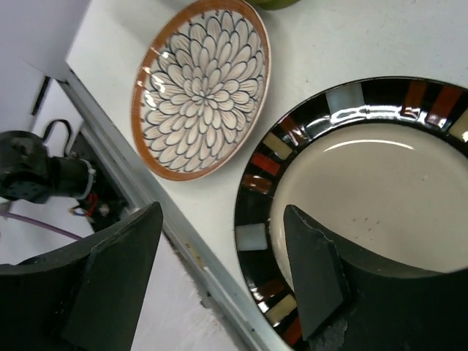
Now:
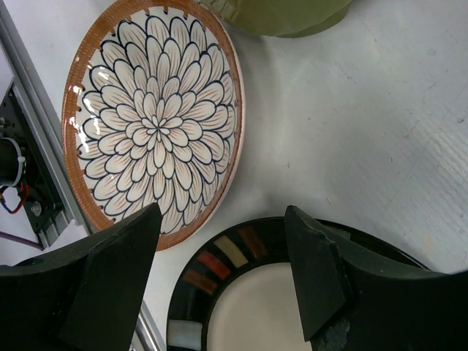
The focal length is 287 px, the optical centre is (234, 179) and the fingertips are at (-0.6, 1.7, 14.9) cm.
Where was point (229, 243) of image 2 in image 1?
[275, 138]
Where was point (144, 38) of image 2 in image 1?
[188, 42]
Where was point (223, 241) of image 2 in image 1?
[270, 138]
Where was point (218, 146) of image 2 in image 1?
[254, 86]
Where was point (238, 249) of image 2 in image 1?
[282, 142]
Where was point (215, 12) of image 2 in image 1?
out of view
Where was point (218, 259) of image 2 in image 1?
[268, 158]
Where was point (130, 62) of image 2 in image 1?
[178, 63]
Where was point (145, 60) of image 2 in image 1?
[189, 58]
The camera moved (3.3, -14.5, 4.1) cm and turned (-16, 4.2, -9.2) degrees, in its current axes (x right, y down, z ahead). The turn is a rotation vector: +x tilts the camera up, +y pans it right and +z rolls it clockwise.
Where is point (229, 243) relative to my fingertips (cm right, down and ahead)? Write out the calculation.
Match in image 1: (275, 138)
Lens distortion: small
With the camera's turn undone = (275, 138) rotated by (16, -4.2, 9.2) degrees = (269, 58)
Disparity in y = 58 - 243 = -185 px
Pixels from centre = 58 - 179 = -121 px
Depth = (focal length * move down - pixels from centre * move ahead) / disparity = (287 * (-14.5) - (-121) * 4.1) / (-185) = (-4161.5 - (-496.1)) / (-185) = -3665.4 / (-185) = 19.8 cm
Right of the camera = (x - centre x) * depth / focal length = (229 - 234) * 19.8 / 287 = -0.3 cm
Down from the camera = (y - centre y) * depth / focal length = (243 - 179) * 19.8 / 287 = 4.4 cm
From the fingertips = (right, down, depth) - fingertips = (-0.3, 4.4, 19.8) - (-0.6, 1.7, 14.9) = (0.3, 2.7, 4.9) cm
Is that point where the fingertips would close? no
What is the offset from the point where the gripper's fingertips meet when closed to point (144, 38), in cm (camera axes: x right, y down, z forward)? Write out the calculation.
Match in image 1: (188, 42)
Lens distortion: small
With the camera's turn undone = (188, 42) rotated by (16, -4.2, 9.2) degrees = (189, -87)
Disparity in y = -87 - 38 = -125 px
Pixels from centre = -87 - 179 = -266 px
Depth = (focal length * move down - pixels from centre * move ahead) / disparity = (287 * (-14.5) - (-266) * 4.1) / (-125) = (-4161.5 - (-1090.6)) / (-125) = -3070.9 / (-125) = 24.6 cm
Right of the camera ≈ -7.8 cm
Down from the camera ≈ -12.3 cm
From the fingertips = (right, down, depth) - fingertips = (-7.8, -12.3, 24.6) - (-0.6, 1.7, 14.9) = (-7.2, -14.0, 9.7) cm
Is that point where the fingertips would close? no
